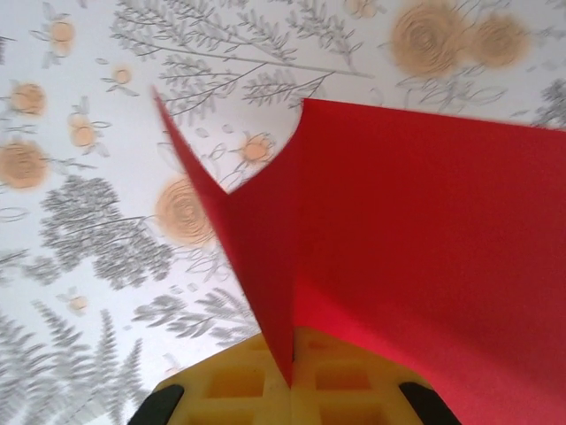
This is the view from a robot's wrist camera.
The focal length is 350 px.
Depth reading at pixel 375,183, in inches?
7.9
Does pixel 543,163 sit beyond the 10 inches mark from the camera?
no
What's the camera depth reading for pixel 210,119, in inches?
8.1
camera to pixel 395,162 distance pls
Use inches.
8.0
